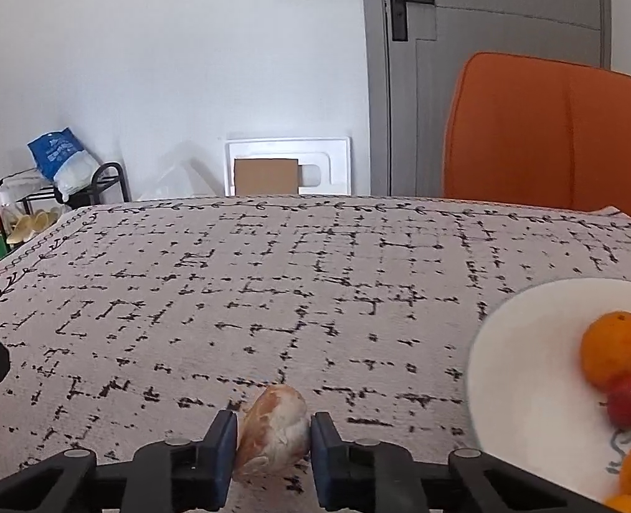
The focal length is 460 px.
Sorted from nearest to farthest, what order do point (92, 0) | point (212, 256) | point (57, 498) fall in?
point (57, 498), point (212, 256), point (92, 0)

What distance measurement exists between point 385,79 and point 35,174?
147.9cm

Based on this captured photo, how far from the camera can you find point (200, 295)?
0.305 meters

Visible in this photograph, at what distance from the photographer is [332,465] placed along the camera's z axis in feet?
0.303

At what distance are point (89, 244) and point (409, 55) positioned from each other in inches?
53.65

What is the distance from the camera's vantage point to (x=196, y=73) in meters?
1.608

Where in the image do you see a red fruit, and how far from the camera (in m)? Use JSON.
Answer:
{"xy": [627, 399], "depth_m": 0.169}

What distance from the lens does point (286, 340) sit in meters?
0.253

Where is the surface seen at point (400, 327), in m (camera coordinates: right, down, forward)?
(0.048, 0.039, 0.259)

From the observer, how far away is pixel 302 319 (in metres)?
0.271

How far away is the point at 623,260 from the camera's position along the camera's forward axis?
32.4 cm

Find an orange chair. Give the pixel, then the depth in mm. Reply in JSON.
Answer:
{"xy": [569, 141], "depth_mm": 652}

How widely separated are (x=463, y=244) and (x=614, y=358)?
0.176 metres

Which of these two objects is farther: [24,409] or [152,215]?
[152,215]

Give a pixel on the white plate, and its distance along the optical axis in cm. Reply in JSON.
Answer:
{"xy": [531, 359], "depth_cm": 20.4}

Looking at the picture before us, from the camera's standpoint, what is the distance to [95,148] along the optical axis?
179.2cm

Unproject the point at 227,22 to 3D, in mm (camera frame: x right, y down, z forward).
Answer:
(-298, -853, 1508)

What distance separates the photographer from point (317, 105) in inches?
63.14

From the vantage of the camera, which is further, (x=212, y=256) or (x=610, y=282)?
(x=212, y=256)

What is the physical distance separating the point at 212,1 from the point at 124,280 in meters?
1.500
